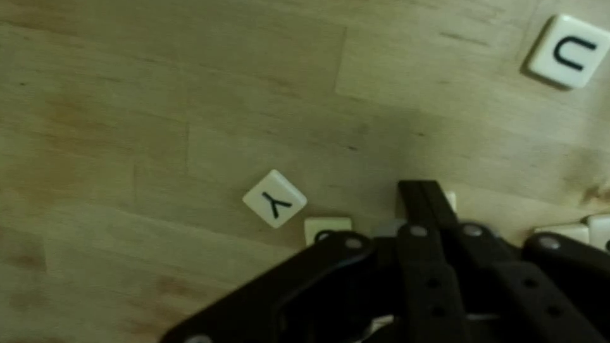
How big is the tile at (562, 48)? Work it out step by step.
Real span ≈ 2.0 cm
Endpoints: (541, 38), (599, 65)
Span in the image = √((599 − 541)² + (65 − 38)²) = 64 px
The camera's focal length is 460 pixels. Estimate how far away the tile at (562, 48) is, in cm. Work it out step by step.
Distance from the camera = focal length × real span ÷ span in the image = 460 × 2.0 ÷ 64 = 14.4 cm
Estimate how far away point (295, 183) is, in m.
0.180
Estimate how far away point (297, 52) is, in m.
0.157
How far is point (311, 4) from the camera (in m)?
0.150
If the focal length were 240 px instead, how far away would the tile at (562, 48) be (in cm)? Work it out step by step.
Distance from the camera = focal length × real span ÷ span in the image = 240 × 2.0 ÷ 64 = 7.5 cm
